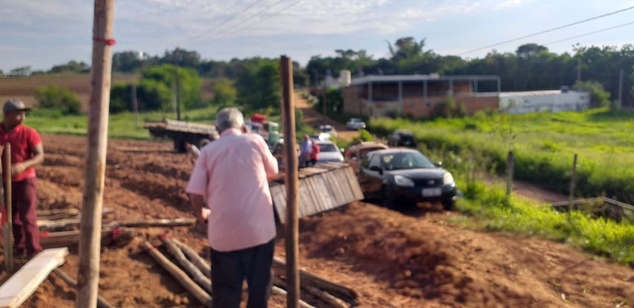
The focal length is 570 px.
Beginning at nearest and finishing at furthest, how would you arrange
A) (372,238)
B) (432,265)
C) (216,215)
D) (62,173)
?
(216,215)
(432,265)
(372,238)
(62,173)

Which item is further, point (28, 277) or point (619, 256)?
point (619, 256)

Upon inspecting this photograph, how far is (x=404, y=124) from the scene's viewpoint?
42594 millimetres

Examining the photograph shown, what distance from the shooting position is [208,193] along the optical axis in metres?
3.93

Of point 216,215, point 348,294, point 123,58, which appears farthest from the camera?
point 123,58

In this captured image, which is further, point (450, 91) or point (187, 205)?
point (450, 91)

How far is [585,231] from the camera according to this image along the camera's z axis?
8547 millimetres

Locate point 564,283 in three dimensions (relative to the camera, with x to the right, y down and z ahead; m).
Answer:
(2.77, 1.46, 6.42)

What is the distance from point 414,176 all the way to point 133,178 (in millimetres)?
6863

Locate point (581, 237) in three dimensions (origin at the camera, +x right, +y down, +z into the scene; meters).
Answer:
(3.90, 1.23, 8.45)

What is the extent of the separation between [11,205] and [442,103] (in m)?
46.6

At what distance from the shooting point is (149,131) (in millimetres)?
28516

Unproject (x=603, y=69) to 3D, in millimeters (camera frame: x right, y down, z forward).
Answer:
(14007, -4112, 28000)

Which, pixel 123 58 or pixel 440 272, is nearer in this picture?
pixel 440 272

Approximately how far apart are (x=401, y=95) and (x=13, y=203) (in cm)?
4793

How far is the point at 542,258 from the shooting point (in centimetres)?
716

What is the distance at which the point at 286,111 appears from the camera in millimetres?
4234

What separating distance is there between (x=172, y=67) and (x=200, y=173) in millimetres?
54428

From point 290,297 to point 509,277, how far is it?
3119mm

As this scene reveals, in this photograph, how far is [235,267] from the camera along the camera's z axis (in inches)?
155

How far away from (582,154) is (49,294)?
62.9ft

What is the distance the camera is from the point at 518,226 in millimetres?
8938

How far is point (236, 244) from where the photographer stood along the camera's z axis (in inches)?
152
